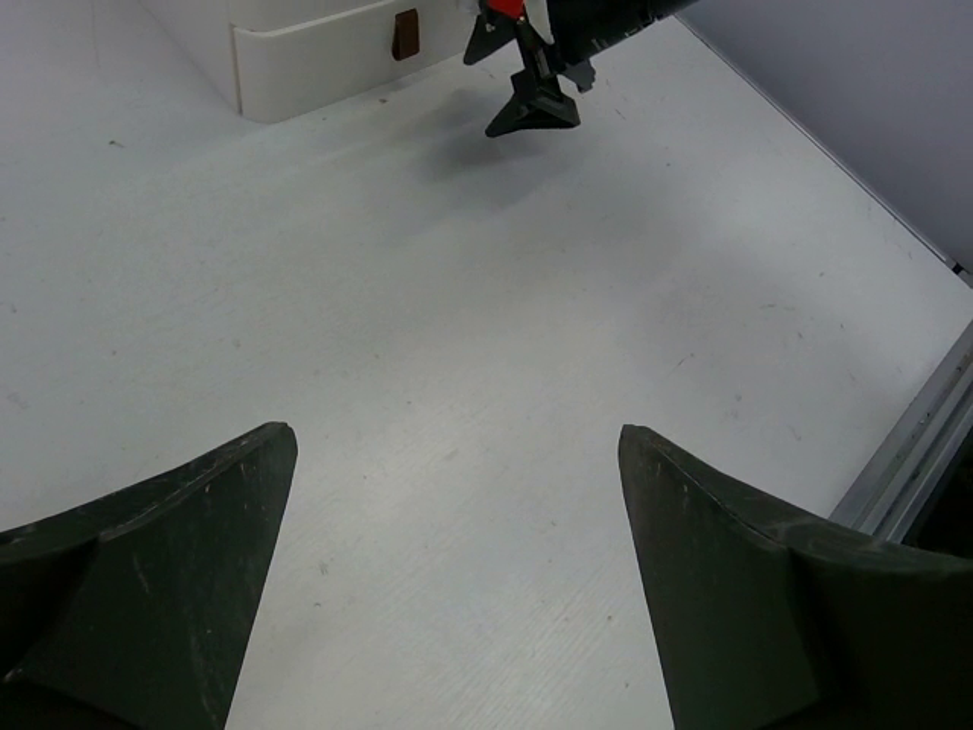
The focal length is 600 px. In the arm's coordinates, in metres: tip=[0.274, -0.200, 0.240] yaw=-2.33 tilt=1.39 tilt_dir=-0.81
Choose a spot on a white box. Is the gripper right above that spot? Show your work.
White box: at (282, 60)
Spot straight below the gripper: (365, 580)
Offset right in the picture ≈ -0.097 m
Offset up in the picture ≈ 0.338 m
Picture right, in the arm's axes = (cos(yaw), sin(yaw)) = (cos(-2.33), sin(-2.33)) = (-0.688, -0.725)
Picture up, in the arm's axes = (-sin(yaw), cos(yaw)) = (0.725, -0.688)
Move = offset right × picture right + offset up × picture up = -0.097 × (-0.688, -0.725) + 0.338 × (0.725, -0.688) = (0.312, -0.162) m
New position = tip + move = (0.274, -0.200) + (0.312, -0.162) = (0.586, -0.362) m
Distance to move = √(0.312² + (-0.162)²) = 0.352 m
Lined up (within 0.02 m)? 0.352 ≥ 0.02, so no
